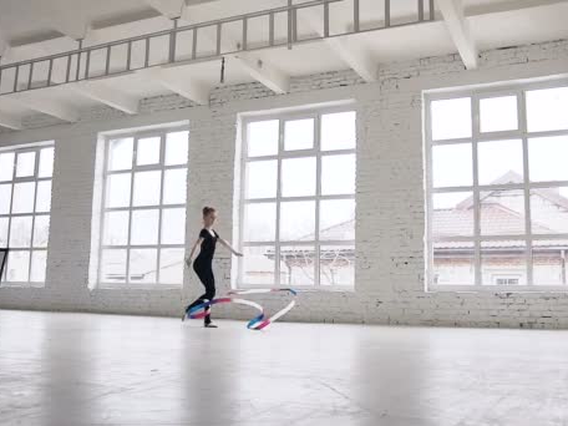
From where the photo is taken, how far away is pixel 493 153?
25.5ft

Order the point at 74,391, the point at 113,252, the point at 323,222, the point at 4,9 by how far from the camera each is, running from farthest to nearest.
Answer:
the point at 113,252, the point at 323,222, the point at 4,9, the point at 74,391

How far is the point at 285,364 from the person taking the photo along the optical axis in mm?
3146

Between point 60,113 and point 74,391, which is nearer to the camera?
point 74,391

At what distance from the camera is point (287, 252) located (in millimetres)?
8968

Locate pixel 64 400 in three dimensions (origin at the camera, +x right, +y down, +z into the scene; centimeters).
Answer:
(-79, 68, 206)

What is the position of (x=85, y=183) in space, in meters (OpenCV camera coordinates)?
(-3.69, -0.54, 10.60)

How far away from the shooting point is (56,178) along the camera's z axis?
1092cm

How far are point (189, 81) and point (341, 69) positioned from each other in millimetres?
2498

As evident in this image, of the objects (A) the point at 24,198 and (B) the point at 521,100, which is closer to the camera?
(B) the point at 521,100

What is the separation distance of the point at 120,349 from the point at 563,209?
5994 millimetres

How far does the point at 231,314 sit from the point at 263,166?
247 centimetres

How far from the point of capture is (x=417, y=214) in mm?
7780

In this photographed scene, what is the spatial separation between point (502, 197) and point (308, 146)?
3.11 meters

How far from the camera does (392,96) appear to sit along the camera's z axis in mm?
8191

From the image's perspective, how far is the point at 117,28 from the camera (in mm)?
7129

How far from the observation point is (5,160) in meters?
12.4

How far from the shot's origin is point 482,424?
169cm

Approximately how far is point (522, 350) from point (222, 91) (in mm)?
6858

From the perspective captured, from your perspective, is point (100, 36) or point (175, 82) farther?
point (175, 82)

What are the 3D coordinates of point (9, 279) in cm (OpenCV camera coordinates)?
(-553, 135, 1157)

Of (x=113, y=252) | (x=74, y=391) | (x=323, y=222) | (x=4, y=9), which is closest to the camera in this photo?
(x=74, y=391)

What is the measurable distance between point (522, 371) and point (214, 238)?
4.87 m
